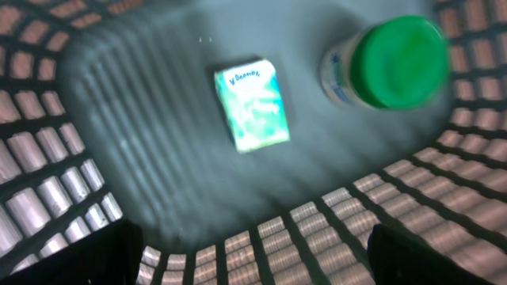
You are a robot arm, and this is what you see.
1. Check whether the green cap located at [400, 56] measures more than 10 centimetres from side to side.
no
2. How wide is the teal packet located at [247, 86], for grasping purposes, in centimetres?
5.1 centimetres
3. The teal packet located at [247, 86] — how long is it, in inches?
2.9 inches
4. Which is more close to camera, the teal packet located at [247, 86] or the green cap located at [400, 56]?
the green cap
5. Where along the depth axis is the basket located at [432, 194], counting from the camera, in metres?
0.214 metres
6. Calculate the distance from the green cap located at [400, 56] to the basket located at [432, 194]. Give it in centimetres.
11.9 centimetres
